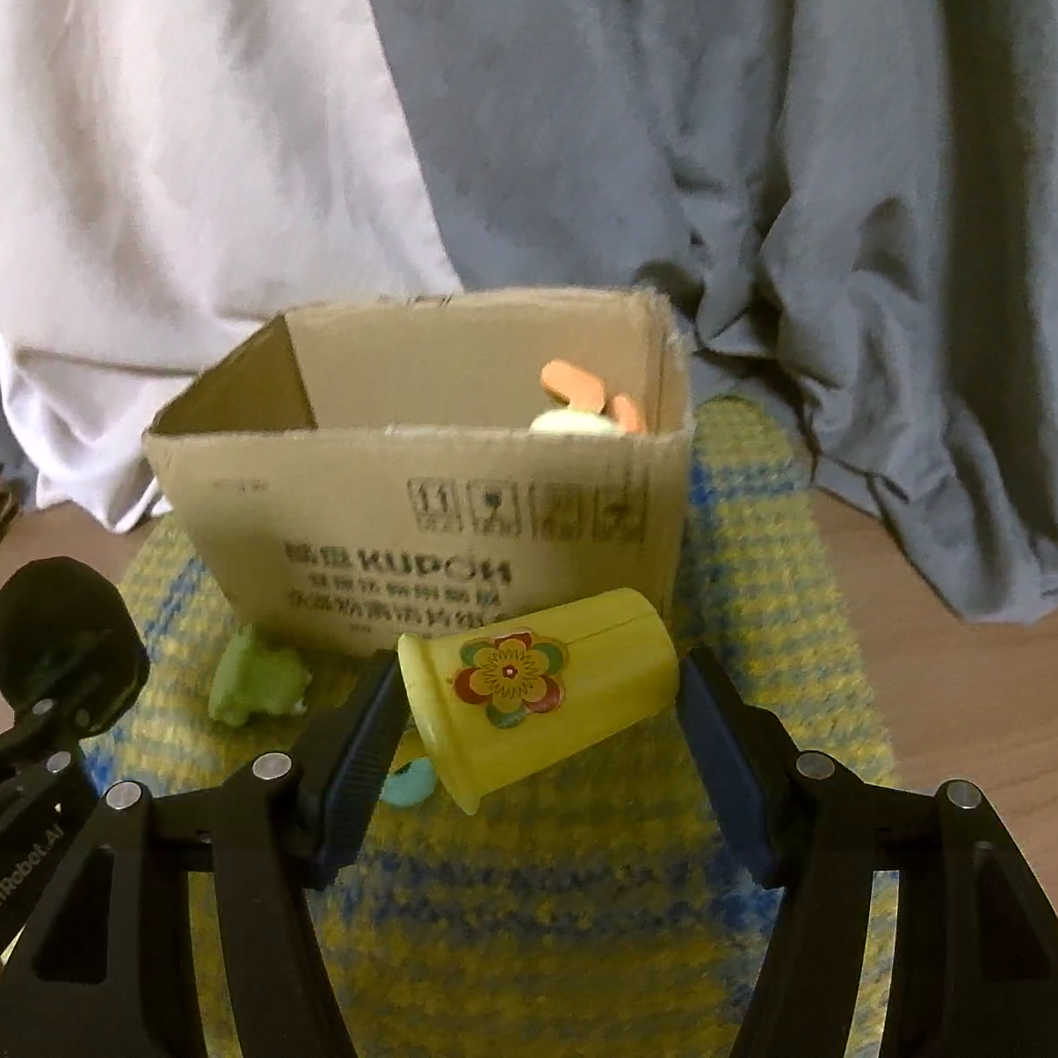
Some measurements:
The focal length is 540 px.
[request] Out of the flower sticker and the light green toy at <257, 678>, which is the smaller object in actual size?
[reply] the flower sticker
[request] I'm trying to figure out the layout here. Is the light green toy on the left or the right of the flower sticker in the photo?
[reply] left
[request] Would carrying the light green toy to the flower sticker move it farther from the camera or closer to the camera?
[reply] closer
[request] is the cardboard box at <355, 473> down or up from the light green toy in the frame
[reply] up
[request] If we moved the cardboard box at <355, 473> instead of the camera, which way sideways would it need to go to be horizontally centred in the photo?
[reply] right
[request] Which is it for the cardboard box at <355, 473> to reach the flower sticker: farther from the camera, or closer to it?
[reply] closer
